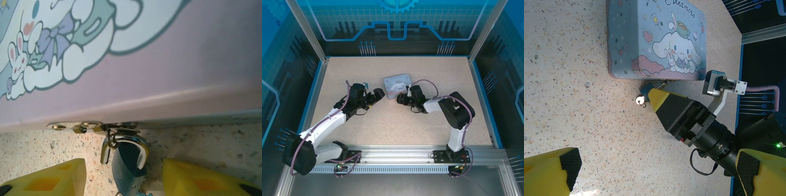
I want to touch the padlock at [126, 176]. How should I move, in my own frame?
Right 0.2cm, down 0.1cm, back 0.6cm
